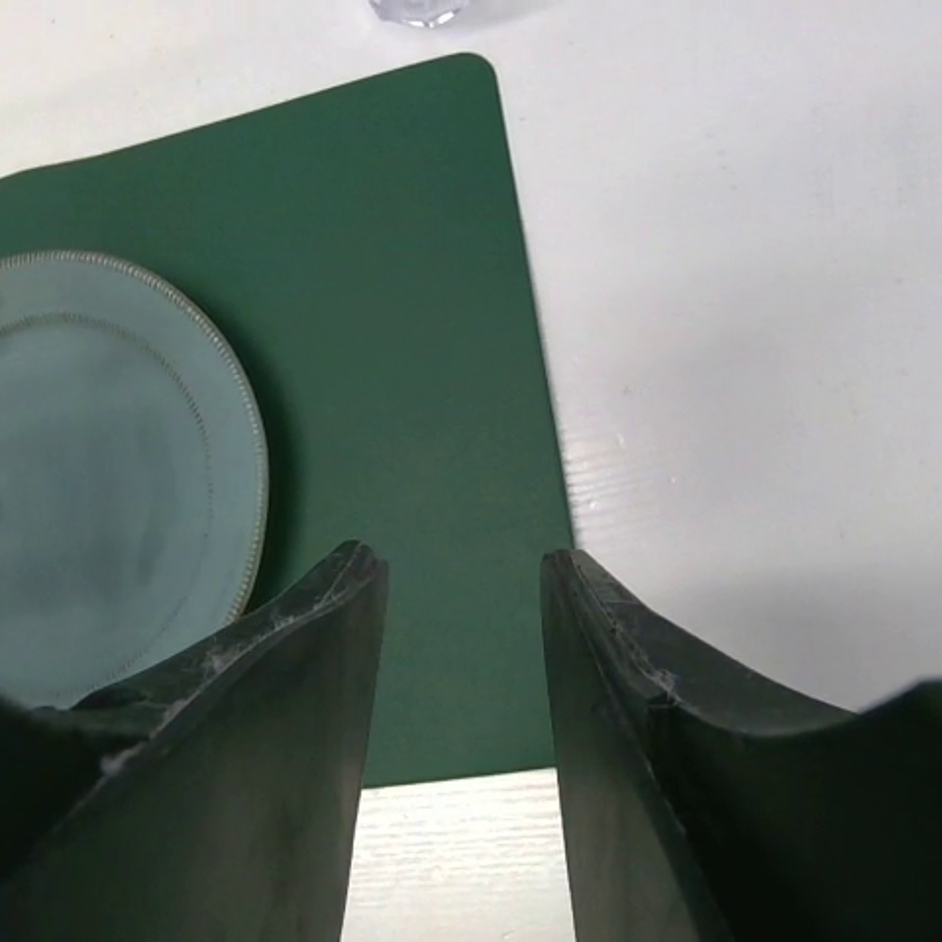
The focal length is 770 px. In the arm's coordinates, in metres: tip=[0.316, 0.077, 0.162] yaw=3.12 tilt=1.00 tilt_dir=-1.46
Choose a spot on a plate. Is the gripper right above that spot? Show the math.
Plate: pixel (83, 462)
Where the gripper would land: (548, 557)
Gap right in the picture ≈ -0.204 m
Gap up in the picture ≈ 0.040 m
Picture right, in the arm's axes = (cos(yaw), sin(yaw)) = (cos(3.12), sin(3.12)) = (-1.000, 0.022)
Picture up, in the arm's axes = (-sin(yaw), cos(yaw)) = (-0.022, -1.000)
Move = gap right × picture right + gap up × picture up = -0.204 × (-1.000, 0.022) + 0.040 × (-0.022, -1.000) = (0.203, -0.044) m
New position = tip + move = (0.316, 0.077) + (0.203, -0.044) = (0.519, 0.033) m
Length of the move = √(0.203² + (-0.044)²) = 0.208 m
Lined up (within 0.02 m)? 0.208 ≥ 0.02, so no
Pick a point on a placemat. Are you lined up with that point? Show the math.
Placemat: pixel (342, 226)
Where the gripper would land: (548, 557)
Gap right in the picture ≈ -0.089 m
Gap up in the picture ≈ 0.141 m
Picture right, in the arm's axes = (cos(yaw), sin(yaw)) = (cos(3.12), sin(3.12)) = (-1.000, 0.022)
Picture up, in the arm's axes = (-sin(yaw), cos(yaw)) = (-0.022, -1.000)
Move = gap right × picture right + gap up × picture up = -0.089 × (-1.000, 0.022) + 0.141 × (-0.022, -1.000) = (0.086, -0.143) m
New position = tip + move = (0.316, 0.077) + (0.086, -0.143) = (0.402, -0.066) m
Length of the move = √(0.086² + (-0.143)²) = 0.167 m
Lined up (within 0.02 m)? 0.167 ≥ 0.02, so no
